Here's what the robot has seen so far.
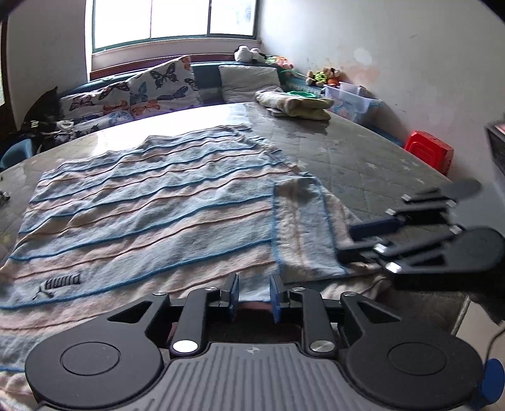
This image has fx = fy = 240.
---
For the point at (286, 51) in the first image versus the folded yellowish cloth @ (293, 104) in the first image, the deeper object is the point at (286, 51) in the first image.
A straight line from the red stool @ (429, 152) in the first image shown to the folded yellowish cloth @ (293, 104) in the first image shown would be 1.16 metres long.
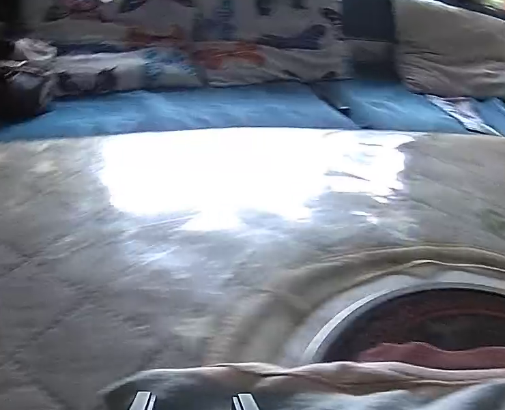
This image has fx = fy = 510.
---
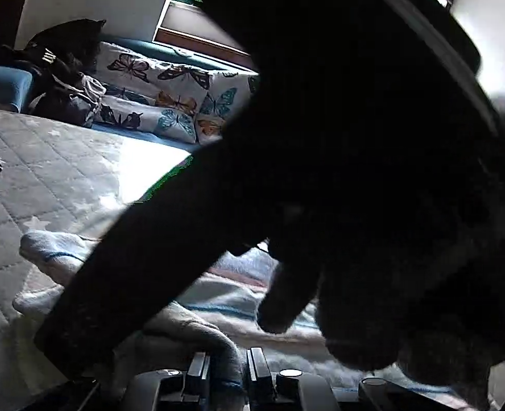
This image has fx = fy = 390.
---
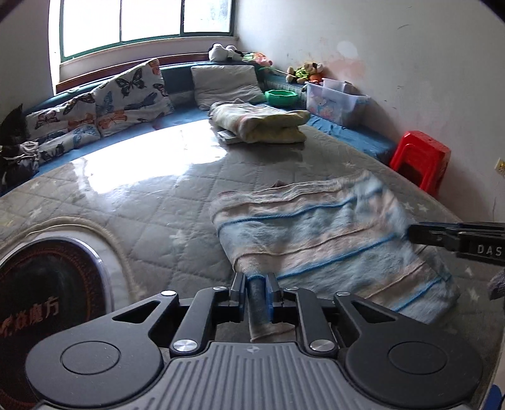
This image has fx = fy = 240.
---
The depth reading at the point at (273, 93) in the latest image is 1.78 metres.
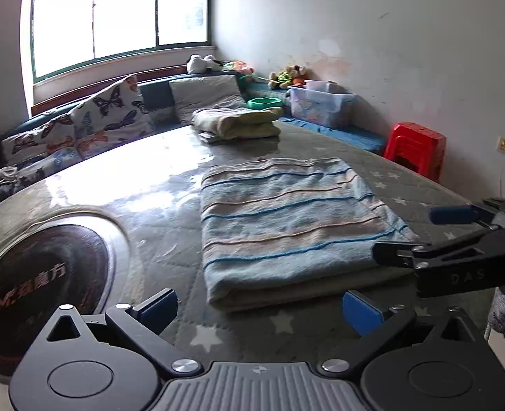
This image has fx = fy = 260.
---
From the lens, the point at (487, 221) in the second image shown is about 0.36 metres away.
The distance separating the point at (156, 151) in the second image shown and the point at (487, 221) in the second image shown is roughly 0.27 metres.
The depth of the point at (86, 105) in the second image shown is 1.38 metres.
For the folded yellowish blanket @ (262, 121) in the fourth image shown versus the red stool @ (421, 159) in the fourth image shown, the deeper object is the red stool.
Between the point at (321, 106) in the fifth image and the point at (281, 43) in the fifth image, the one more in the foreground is the point at (321, 106) in the fifth image.
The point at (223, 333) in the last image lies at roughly 0.18 metres from the camera.
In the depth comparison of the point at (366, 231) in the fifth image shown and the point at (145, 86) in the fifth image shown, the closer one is the point at (366, 231) in the fifth image shown.
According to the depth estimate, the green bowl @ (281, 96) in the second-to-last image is 1.65 metres from the camera.
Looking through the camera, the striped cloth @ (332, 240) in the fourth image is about 0.21 metres away.
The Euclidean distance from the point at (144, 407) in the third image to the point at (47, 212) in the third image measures 0.29 metres.
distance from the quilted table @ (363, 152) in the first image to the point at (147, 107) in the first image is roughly 1.69 metres
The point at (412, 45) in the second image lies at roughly 1.96 metres from the camera.
